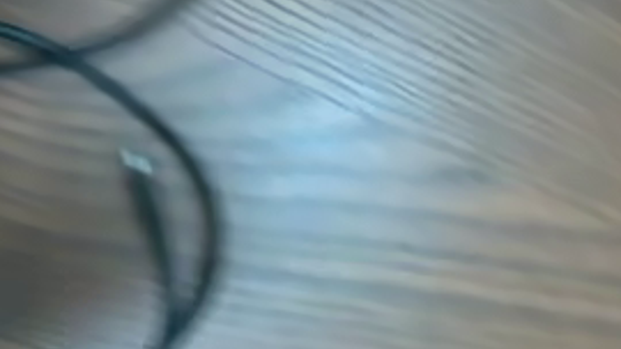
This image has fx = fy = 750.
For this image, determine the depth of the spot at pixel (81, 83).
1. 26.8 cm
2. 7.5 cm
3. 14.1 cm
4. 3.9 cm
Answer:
1.
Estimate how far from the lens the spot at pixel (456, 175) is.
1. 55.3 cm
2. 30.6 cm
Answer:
2.
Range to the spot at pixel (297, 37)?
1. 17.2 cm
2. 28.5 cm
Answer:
2.
